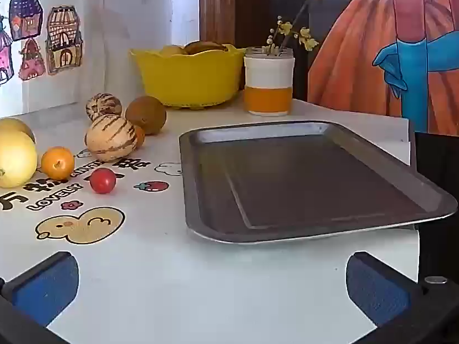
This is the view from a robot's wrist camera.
Prompt: In standard image coordinates, is the x value of the striped melon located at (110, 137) less than half the image width? Return JSON.
Response: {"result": "yes"}

Prompt: For a grab at the centre of this view, which way should the robot correct to get the striped melon, right or left? Return JSON.
Response: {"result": "left"}

